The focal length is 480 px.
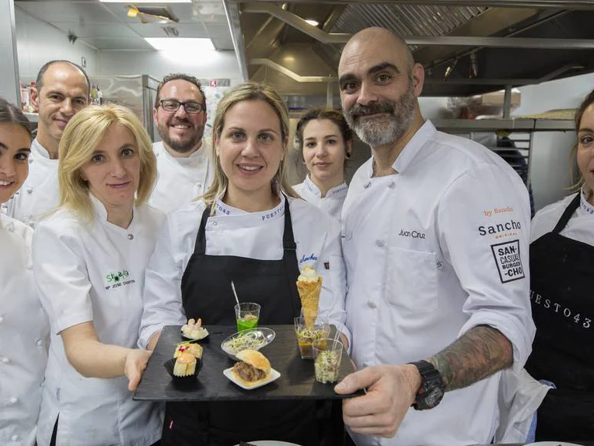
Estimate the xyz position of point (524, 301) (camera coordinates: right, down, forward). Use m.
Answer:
(0.69, 0.24, 1.47)

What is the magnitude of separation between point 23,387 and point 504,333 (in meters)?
1.64

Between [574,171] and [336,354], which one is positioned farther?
[574,171]

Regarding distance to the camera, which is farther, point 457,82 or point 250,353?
point 457,82

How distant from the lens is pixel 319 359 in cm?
125

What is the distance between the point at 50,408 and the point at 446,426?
141cm

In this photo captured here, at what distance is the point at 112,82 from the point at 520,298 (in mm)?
5110

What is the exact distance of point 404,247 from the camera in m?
1.62

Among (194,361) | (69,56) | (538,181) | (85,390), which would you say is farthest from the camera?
(69,56)

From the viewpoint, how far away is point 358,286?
1.73m

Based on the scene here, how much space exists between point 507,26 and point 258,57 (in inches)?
45.7

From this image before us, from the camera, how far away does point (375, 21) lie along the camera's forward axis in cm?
216

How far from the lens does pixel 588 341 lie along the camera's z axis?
1.69m

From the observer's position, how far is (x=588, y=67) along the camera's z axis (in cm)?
275

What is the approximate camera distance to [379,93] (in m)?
1.68

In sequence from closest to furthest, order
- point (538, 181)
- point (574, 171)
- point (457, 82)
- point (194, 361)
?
point (194, 361) < point (574, 171) < point (457, 82) < point (538, 181)

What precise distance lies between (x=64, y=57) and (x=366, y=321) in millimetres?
6620

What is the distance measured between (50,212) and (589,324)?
199 cm

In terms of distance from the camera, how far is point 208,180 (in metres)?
3.05

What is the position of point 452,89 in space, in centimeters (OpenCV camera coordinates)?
(131, -113, 411)

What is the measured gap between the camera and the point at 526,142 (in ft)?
16.8

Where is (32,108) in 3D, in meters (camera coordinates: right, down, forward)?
(-3.21, -1.38, 5.64)

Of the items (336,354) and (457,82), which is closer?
(336,354)
